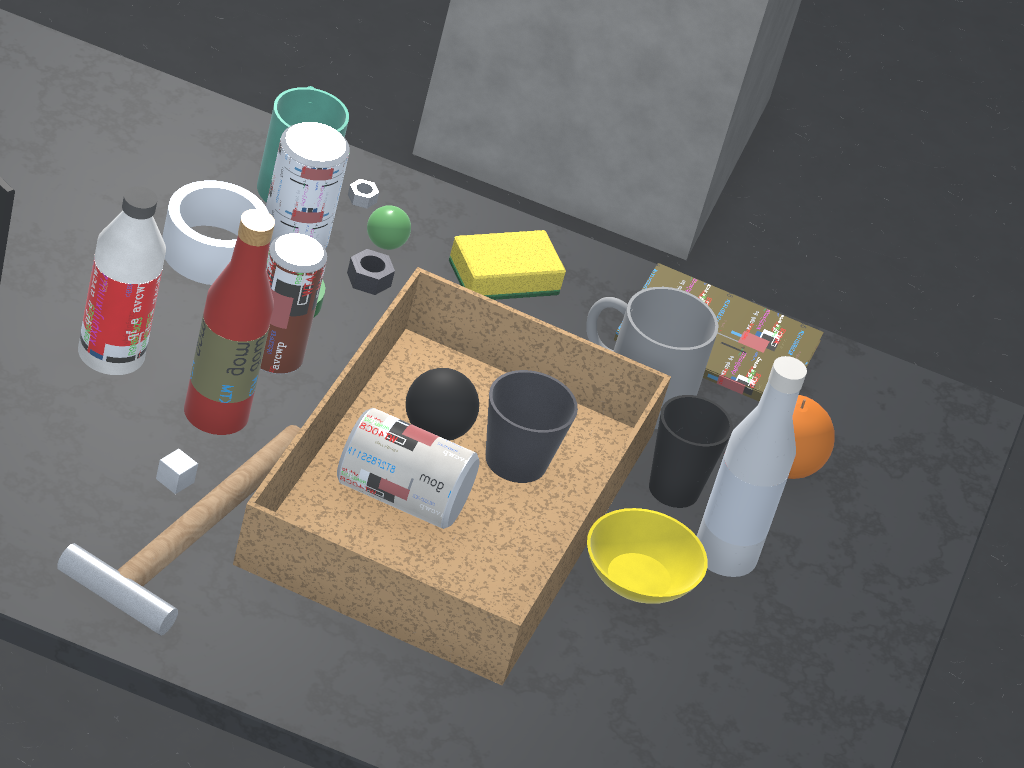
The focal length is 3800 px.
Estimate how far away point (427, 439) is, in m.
3.38
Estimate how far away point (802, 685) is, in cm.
336.0
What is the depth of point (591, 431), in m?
3.54
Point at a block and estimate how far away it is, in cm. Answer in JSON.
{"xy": [177, 471], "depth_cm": 335.8}
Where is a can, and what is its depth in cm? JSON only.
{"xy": [292, 299], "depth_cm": 345.0}
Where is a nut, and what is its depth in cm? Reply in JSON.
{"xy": [370, 271], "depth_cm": 365.2}
